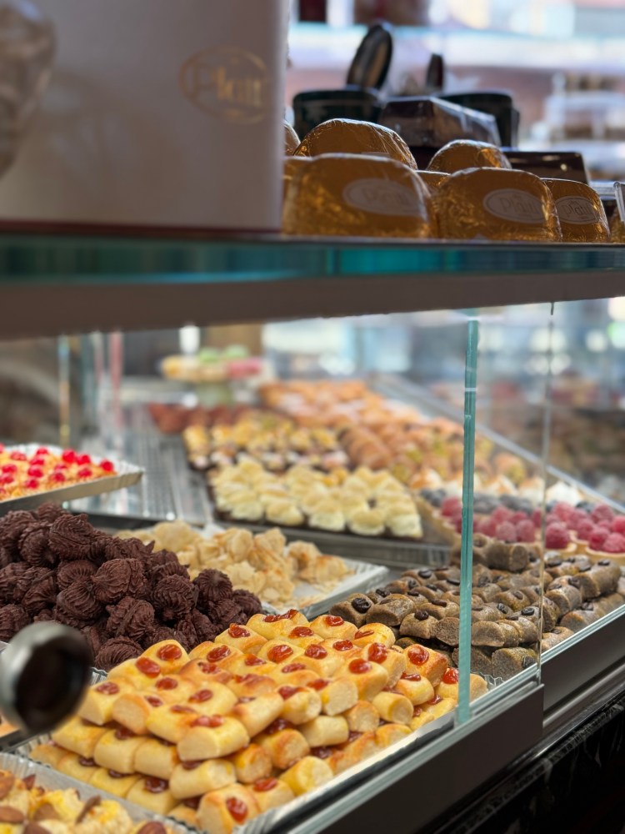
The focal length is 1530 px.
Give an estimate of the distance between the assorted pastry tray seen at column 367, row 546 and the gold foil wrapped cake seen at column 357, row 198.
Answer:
3 feet
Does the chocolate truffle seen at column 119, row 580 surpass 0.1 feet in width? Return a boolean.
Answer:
True
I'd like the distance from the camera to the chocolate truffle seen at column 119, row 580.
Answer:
4 feet
